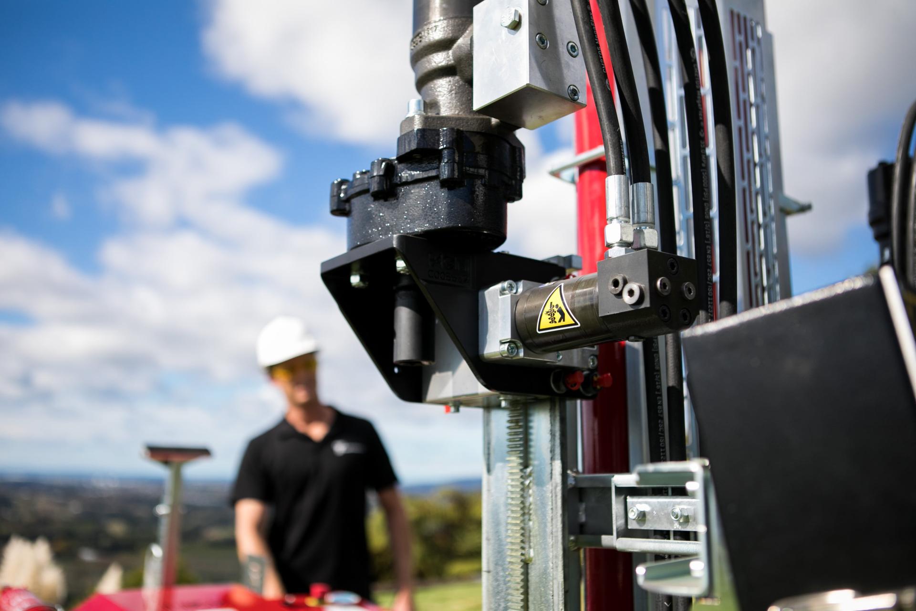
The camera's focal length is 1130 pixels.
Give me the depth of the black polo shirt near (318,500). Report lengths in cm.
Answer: I'd say 434.5 cm.
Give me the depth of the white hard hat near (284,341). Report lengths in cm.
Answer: I'd say 466.2 cm.
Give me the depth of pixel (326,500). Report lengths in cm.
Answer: I'd say 435.0 cm.
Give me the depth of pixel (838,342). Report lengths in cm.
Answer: I'd say 184.7 cm.
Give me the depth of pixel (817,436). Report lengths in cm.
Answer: I'd say 186.1 cm.
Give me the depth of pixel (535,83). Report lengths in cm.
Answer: I'd say 248.7 cm.
